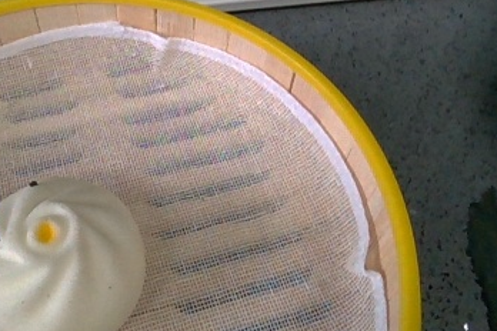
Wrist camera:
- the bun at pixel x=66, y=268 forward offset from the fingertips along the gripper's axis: 41 mm
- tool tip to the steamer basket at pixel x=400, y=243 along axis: 46 mm
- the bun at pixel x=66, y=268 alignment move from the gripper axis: left 40 mm, down 54 mm
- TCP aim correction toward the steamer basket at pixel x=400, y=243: right 57 mm, down 49 mm
